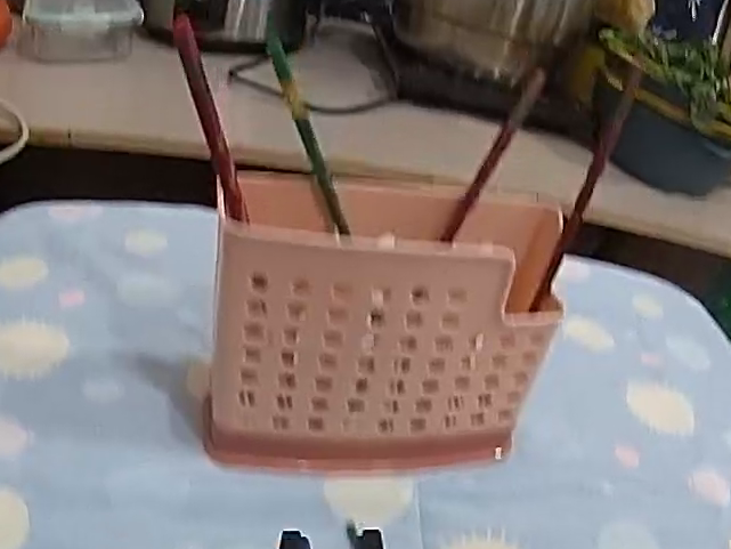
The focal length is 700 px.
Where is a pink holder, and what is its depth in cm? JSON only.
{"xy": [382, 350], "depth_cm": 34.8}
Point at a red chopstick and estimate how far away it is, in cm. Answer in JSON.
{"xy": [204, 98], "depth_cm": 30.3}
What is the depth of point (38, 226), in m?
0.550
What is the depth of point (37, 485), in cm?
34.9
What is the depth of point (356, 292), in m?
0.324
